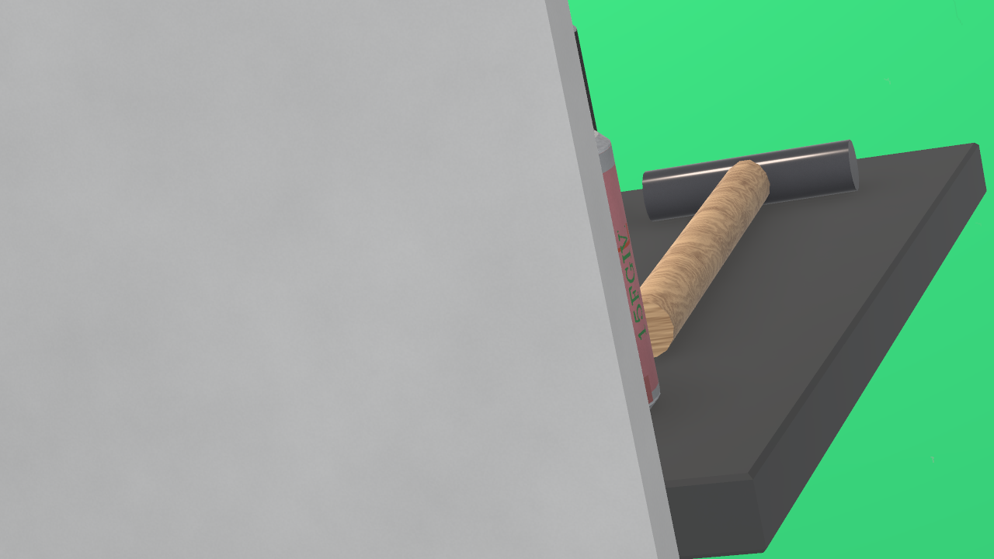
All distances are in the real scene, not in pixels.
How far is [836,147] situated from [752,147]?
473 mm

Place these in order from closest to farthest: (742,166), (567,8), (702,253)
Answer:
(567,8), (702,253), (742,166)

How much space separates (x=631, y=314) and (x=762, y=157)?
36.9 centimetres

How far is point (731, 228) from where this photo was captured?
1.23m

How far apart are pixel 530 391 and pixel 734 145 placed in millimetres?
1069

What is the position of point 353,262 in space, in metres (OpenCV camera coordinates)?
(-0.043, -0.005, 0.766)

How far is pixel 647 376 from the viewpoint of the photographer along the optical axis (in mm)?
1000

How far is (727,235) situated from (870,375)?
0.15 meters

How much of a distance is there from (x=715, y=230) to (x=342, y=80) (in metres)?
0.48

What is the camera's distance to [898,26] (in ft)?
5.74

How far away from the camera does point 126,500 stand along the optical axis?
0.81 m

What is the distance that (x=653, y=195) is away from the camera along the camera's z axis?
135.5 centimetres

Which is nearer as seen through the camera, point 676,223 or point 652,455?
point 652,455

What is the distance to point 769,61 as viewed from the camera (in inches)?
70.25

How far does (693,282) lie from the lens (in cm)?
113.3

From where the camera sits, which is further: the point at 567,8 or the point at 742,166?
the point at 742,166

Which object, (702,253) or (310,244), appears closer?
(310,244)

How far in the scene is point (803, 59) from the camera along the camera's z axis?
177.6cm

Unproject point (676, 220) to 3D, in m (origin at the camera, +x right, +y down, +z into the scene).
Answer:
(0.095, -0.031, 1.361)

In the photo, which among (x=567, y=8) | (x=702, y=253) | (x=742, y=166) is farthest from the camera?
(x=742, y=166)

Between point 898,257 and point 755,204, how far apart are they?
12.8 centimetres

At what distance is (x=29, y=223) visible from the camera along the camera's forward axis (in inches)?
31.40

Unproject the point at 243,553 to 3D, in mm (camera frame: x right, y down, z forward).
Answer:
(-79, 85, 804)
